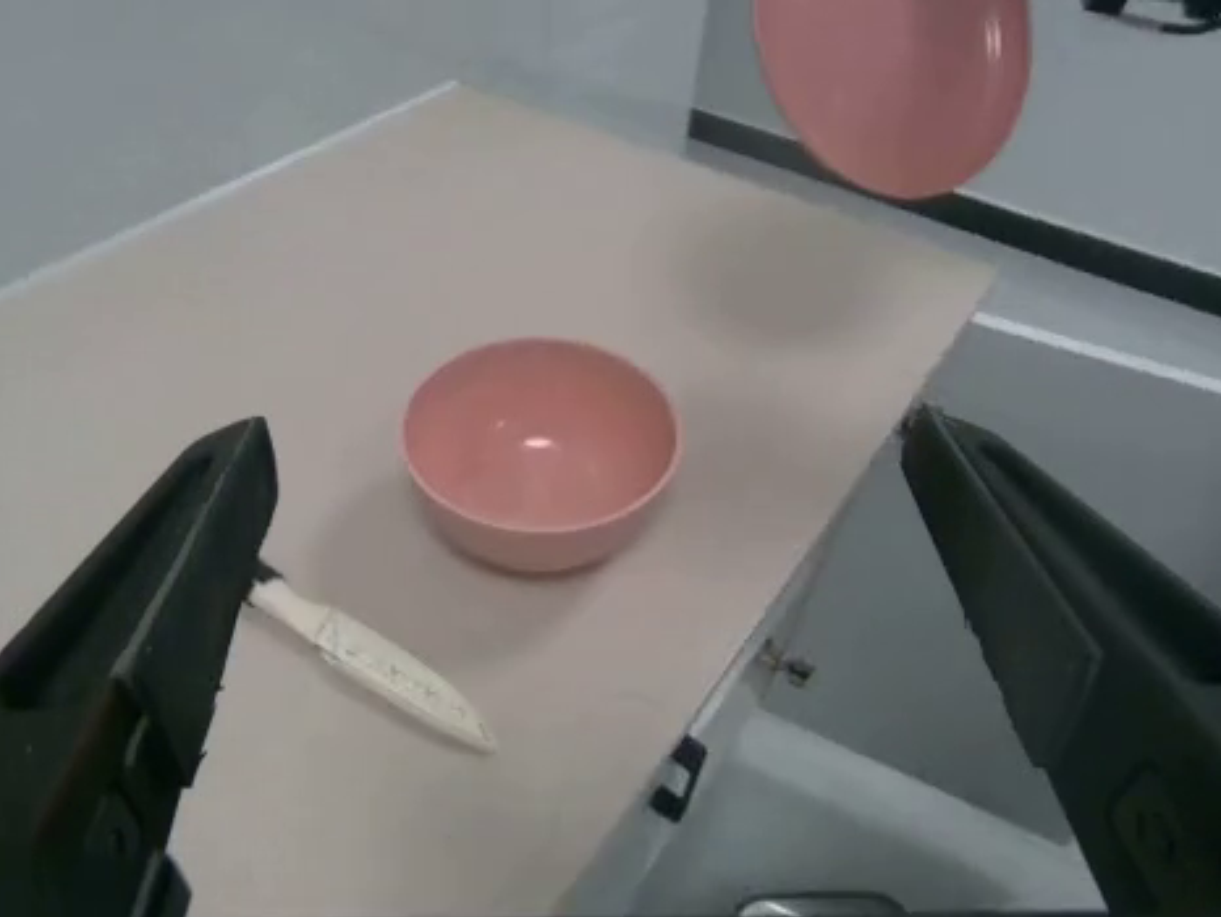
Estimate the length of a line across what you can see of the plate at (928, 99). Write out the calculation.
Real size ≈ 12.4 cm
Edges: (774, 99), (1023, 99)
Size in the image = 1023 − 774 = 249 px
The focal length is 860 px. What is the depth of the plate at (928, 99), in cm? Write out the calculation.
Depth = focal length × real size ÷ size in the image = 860 × 12.4 ÷ 249 = 42.8 cm
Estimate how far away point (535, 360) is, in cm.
49.6
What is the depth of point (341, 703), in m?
0.41
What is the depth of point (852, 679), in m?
1.02
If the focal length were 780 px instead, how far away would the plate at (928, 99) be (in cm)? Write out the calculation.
Depth = focal length × real size ÷ size in the image = 780 × 12.4 ÷ 249 = 38.8 cm
